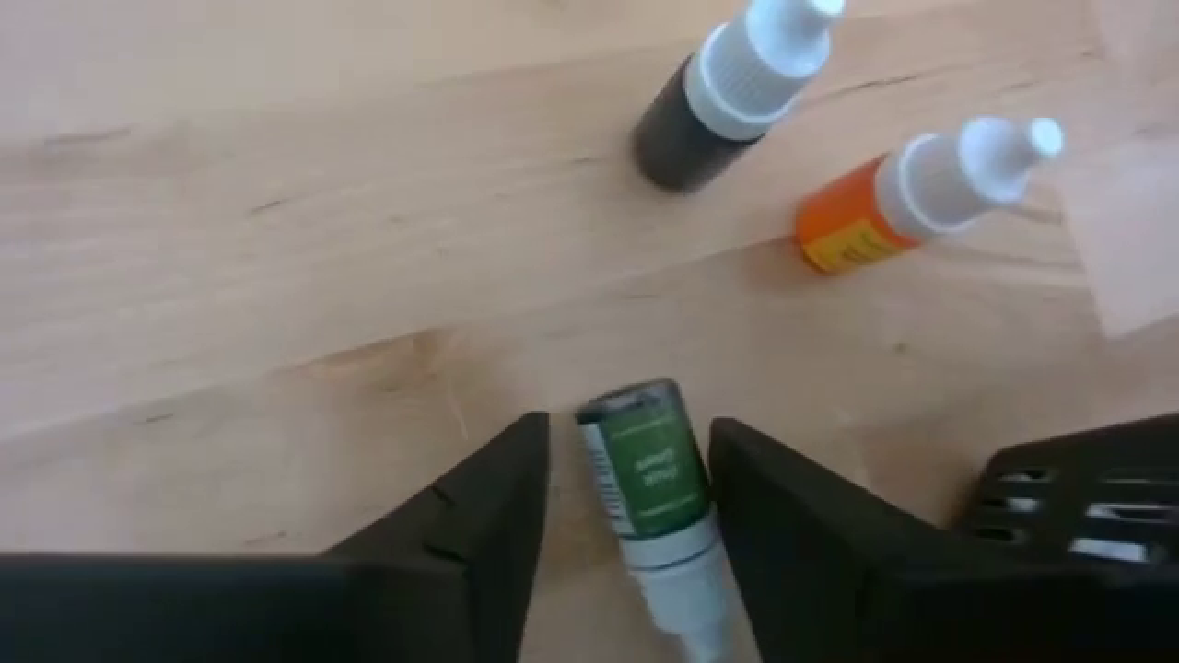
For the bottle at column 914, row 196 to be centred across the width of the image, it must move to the left.
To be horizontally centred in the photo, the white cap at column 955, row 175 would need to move left.
